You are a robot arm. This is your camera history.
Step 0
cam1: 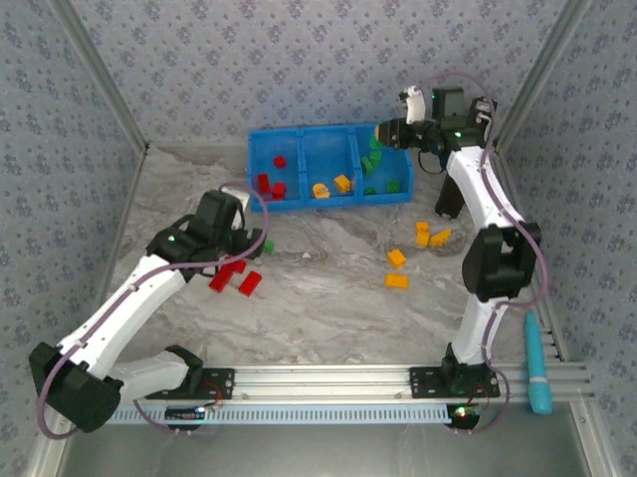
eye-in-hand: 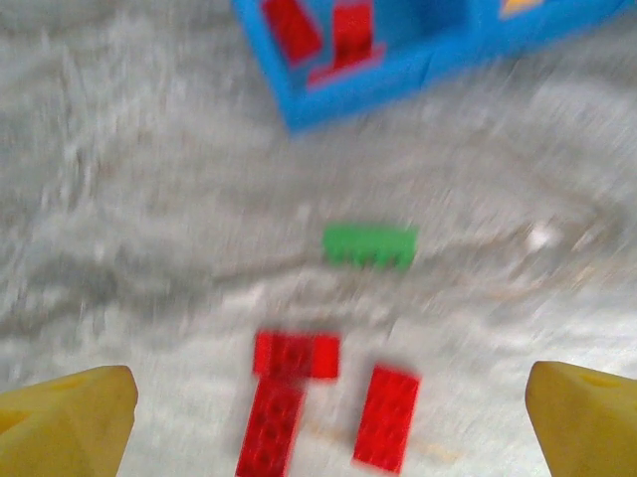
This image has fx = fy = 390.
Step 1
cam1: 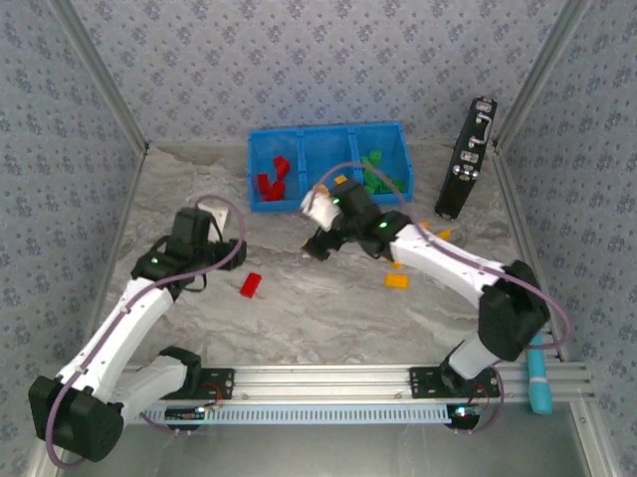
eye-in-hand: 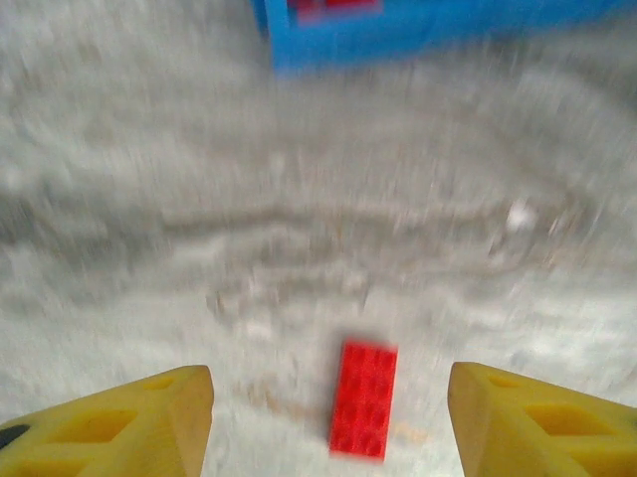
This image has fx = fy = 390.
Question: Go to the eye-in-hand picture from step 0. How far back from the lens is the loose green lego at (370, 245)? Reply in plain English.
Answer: Its depth is about 26.8 cm.

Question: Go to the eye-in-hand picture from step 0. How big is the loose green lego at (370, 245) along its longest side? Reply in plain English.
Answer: Approximately 6.4 cm.

